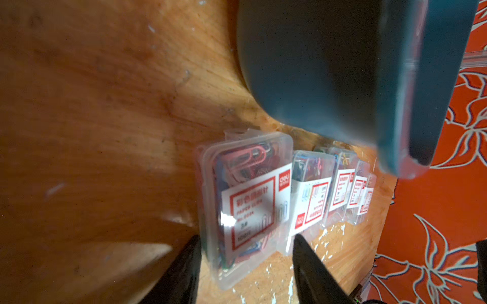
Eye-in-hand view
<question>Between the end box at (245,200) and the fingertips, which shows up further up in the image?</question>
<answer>The end box at (245,200)</answer>
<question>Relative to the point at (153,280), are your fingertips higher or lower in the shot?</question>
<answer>Higher</answer>
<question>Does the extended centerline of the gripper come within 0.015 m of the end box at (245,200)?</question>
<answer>No</answer>
